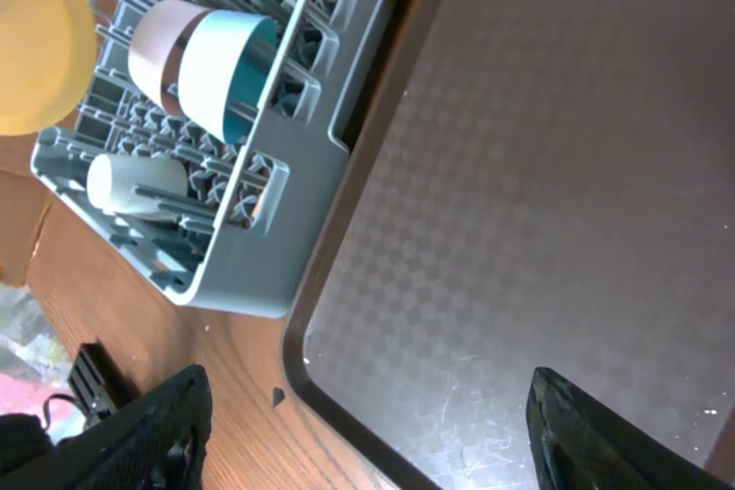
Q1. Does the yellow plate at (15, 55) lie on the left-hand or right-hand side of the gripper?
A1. left

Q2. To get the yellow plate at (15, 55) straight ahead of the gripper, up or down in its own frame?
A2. up

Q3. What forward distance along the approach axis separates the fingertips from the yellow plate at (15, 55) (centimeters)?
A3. 32.2

